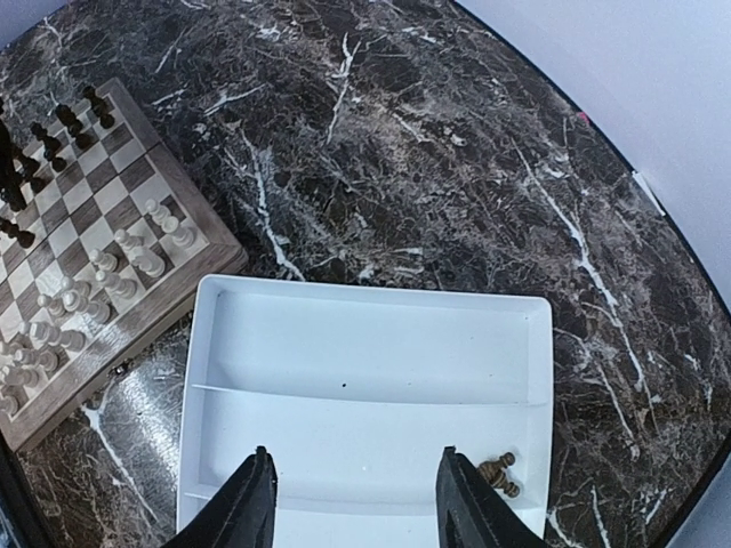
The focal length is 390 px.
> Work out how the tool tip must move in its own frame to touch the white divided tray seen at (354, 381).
The TCP reaches the white divided tray seen at (354, 381) after a tool-frame translation of 0.1 cm to the left, 10.9 cm down and 16.2 cm forward.
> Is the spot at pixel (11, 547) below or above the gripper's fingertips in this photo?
In the photo, the spot at pixel (11, 547) is below the gripper's fingertips.
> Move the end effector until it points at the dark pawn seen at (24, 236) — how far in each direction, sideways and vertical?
Translate 31.1 cm to the left and 0.1 cm up.
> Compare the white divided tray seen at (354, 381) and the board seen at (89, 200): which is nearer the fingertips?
Closer one's the white divided tray.
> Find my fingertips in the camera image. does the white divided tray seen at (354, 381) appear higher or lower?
The white divided tray seen at (354, 381) is higher in the camera image.
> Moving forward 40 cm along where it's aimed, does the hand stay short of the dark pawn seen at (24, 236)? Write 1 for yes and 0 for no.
0
